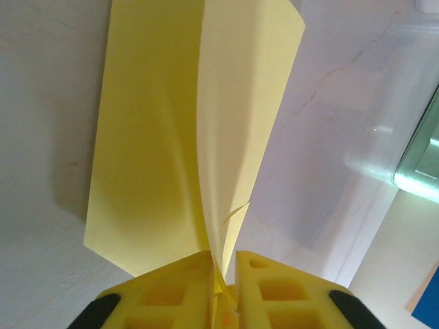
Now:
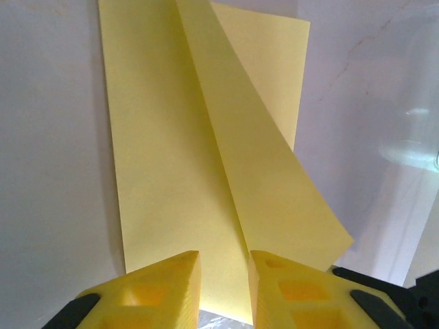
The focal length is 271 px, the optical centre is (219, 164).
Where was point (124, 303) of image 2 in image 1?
on the gripper
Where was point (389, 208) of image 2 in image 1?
[343, 220]
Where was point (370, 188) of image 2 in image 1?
[326, 203]
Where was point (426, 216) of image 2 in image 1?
[378, 224]
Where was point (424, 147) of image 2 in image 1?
[382, 165]
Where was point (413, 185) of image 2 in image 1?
[369, 199]
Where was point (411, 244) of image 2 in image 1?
[361, 249]
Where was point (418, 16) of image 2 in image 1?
[388, 49]
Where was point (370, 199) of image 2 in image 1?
[324, 213]
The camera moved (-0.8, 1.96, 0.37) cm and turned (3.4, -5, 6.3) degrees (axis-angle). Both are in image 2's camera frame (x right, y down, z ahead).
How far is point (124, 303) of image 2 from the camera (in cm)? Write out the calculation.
In image 1: it moves with the camera, so can't triangulate
Depth ≈ 6.3 cm
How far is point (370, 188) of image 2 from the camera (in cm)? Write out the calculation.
In image 1: (326, 203)
Lens distortion: small
With the camera's turn undone = (326, 203) rotated by (-3.4, 5, -6.3) degrees = (360, 208)
Shift in y = 208 - 188 = 20 px
Pixels from centre = 208 - 164 = 44 px
Depth = (focal length * move down - pixels from centre * move ahead) / shift = (271 * 1.96 - 44 * 0.37) / 20 = (531.16 - 16.28) / 20 = 514.88 / 20 = 25.7 cm
